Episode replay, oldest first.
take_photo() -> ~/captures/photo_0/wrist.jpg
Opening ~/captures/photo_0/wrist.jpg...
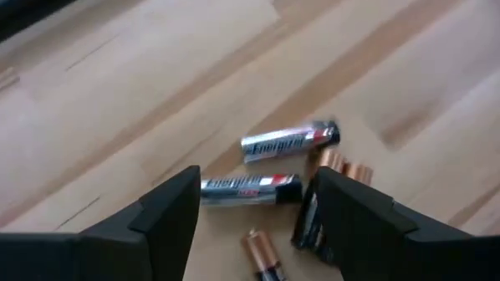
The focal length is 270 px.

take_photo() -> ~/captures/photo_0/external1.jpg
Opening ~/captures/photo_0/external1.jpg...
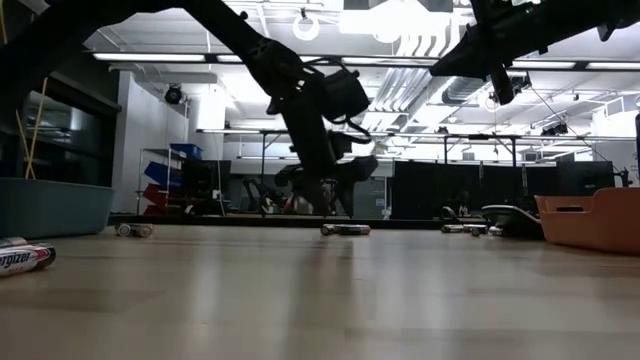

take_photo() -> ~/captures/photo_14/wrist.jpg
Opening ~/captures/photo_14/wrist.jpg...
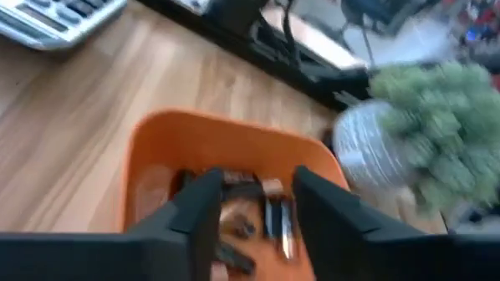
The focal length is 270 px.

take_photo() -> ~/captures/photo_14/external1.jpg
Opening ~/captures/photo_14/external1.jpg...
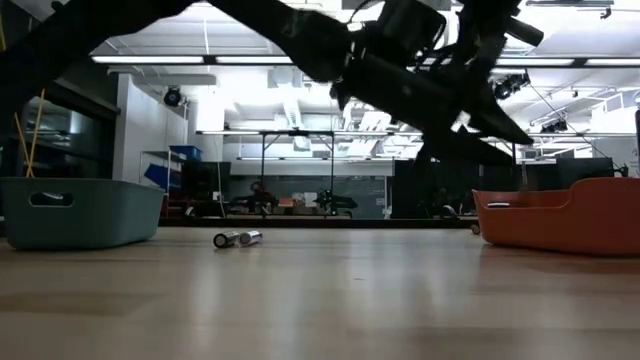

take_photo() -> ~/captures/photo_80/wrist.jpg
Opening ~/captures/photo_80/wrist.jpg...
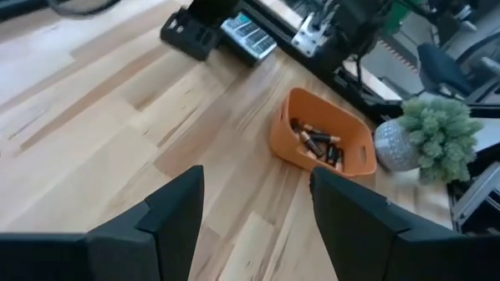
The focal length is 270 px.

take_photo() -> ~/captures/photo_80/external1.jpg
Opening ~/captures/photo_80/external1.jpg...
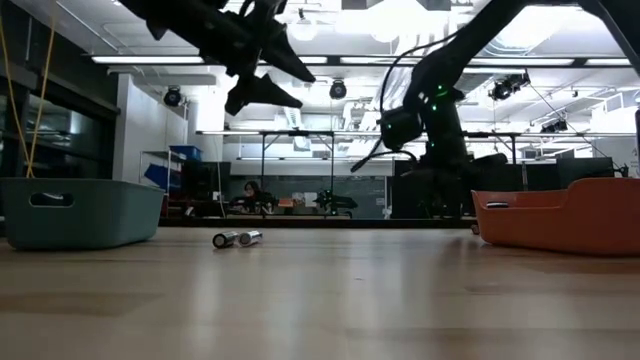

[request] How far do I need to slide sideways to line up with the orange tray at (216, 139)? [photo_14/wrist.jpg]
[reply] left 0.9 inches
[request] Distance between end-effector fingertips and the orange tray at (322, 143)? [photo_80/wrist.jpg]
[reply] approximately 13.9 inches
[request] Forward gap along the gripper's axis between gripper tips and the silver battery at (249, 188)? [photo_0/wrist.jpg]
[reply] approximately 0.5 inches
